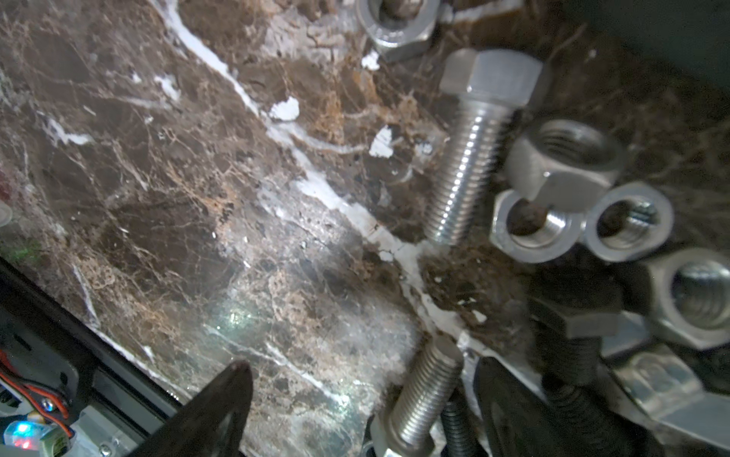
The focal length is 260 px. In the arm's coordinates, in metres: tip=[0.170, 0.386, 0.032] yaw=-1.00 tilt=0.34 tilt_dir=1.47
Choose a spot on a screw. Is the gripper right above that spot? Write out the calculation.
Screw: at (432, 381)
Going straight down, the gripper lands at: (374, 335)
Gap right in the picture ≈ 0.025 m
Gap up in the picture ≈ -0.004 m
Picture right, in the arm's axes = (cos(yaw), sin(yaw)) = (cos(-1.00), sin(-1.00)) = (0.540, -0.841)
Picture up, in the arm's axes = (-sin(yaw), cos(yaw)) = (0.841, 0.540)
Move = gap right × picture right + gap up × picture up = 0.025 × (0.540, -0.841) + (-0.004) × (0.841, 0.540) = (0.010, -0.023) m
Target = tip + move = (0.170, 0.386) + (0.010, -0.023) = (0.180, 0.363) m
Distance to move = √(0.010² + (-0.023)²) = 0.025 m
Lined up (within 0.02 m)? 0.025 ≥ 0.02, so no
